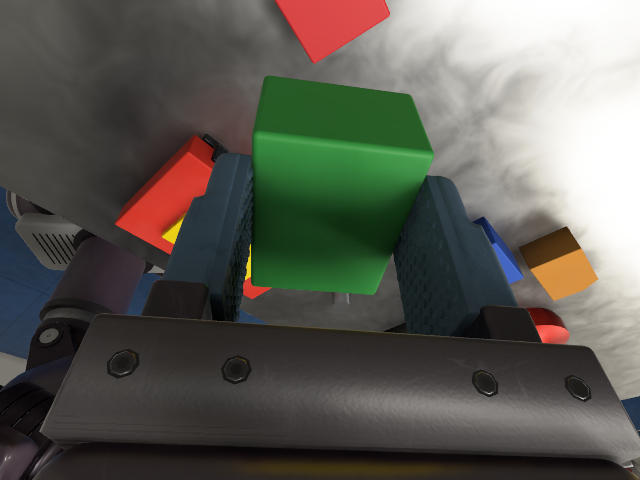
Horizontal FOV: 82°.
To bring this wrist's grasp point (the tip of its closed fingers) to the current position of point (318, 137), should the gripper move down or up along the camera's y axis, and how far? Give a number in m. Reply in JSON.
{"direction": "up", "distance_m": 0.019}

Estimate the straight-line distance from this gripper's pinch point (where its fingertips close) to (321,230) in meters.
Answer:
0.009

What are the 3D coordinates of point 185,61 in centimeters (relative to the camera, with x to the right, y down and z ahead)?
(-11.3, -15.1, 31.2)

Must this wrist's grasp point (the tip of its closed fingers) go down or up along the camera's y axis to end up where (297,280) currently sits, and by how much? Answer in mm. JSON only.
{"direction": "down", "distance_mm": 28}

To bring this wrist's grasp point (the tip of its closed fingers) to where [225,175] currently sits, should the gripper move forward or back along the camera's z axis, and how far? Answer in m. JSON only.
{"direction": "back", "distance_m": 0.026}

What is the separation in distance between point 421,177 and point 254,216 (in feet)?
0.187

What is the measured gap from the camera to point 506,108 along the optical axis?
0.347 metres

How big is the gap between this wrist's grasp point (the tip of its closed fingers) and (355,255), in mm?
24

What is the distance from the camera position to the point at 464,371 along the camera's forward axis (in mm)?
66

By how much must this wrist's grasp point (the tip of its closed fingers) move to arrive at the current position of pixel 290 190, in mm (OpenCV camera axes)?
(-13, -5, -11)

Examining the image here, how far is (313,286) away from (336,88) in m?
0.079

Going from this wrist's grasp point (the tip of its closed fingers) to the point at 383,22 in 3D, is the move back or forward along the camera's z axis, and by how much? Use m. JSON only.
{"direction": "forward", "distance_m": 0.162}

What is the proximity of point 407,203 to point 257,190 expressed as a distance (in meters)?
0.050

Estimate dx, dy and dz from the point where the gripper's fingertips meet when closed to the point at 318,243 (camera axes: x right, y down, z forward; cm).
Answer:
(-0.4, 1.3, 0.8)

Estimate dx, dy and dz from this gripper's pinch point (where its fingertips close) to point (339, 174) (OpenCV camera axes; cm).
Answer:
(0.2, -0.9, -1.5)

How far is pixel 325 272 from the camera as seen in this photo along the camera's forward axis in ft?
0.497

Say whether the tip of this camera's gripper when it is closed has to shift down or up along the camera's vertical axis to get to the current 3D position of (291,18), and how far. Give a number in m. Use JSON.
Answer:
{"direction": "up", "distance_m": 0.138}

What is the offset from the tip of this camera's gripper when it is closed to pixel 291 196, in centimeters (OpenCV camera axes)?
(-1.3, -0.3, -0.9)

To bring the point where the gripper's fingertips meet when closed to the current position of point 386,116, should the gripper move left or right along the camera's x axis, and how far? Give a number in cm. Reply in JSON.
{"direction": "right", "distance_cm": 1.8}

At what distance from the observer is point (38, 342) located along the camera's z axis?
712 millimetres
